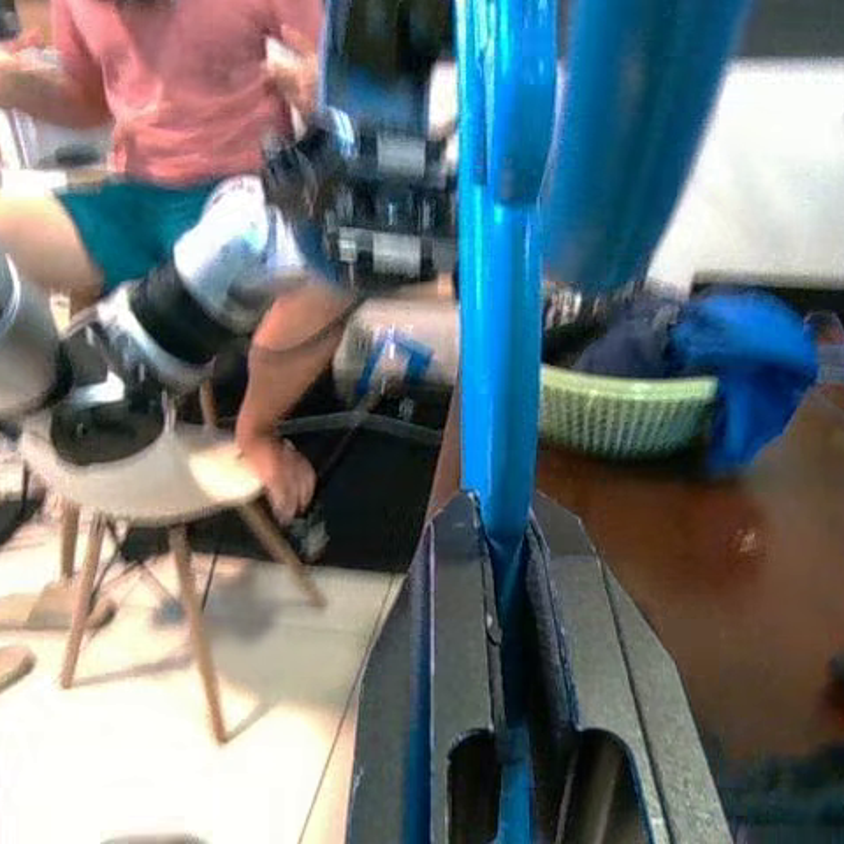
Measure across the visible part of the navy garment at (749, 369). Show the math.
Real span ≈ 13.2 cm
Endpoints: (724, 293), (772, 438)
Span in pixels = √((772 - 724)² + (438 - 293)²) = 153 px
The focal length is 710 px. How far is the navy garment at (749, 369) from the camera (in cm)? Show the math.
Depth = focal length × real span / span in pixels = 710 × 13.2 / 153 = 61.3 cm
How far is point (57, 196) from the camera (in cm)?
106.4
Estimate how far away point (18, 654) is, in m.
1.328
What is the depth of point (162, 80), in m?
1.034
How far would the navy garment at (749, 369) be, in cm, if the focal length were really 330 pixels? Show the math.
Depth = focal length × real span / span in pixels = 330 × 13.2 / 153 = 28.5 cm
